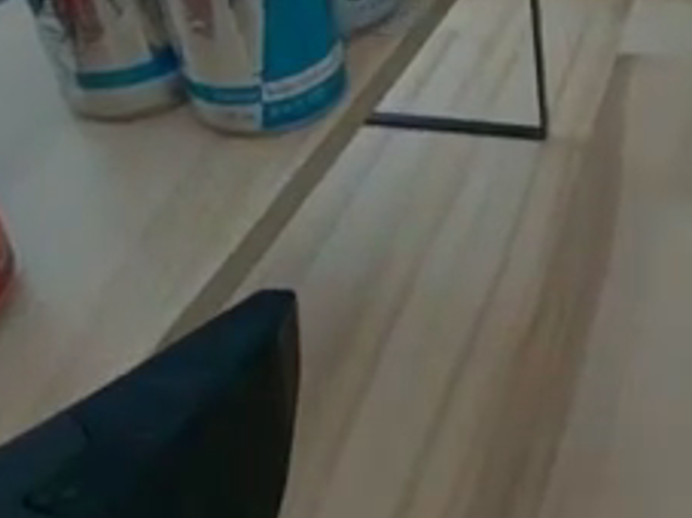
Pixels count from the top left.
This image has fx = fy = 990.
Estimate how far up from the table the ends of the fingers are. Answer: The tips are 23.0 centimeters up.
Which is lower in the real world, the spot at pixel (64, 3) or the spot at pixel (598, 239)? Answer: It's the spot at pixel (598, 239).
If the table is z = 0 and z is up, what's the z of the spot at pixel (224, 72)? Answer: Its height is 17.3 centimeters.
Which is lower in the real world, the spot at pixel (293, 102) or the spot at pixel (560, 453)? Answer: The spot at pixel (560, 453) is lower.
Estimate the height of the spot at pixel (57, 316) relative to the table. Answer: Its height is 14.9 centimeters.
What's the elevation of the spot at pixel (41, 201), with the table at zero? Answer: It's 14.8 centimeters up.
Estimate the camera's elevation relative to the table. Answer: It's 30.9 centimeters up.
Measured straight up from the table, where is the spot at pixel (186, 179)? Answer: It's 14.8 centimeters up.
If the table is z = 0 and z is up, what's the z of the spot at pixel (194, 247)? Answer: Its height is 14.8 centimeters.
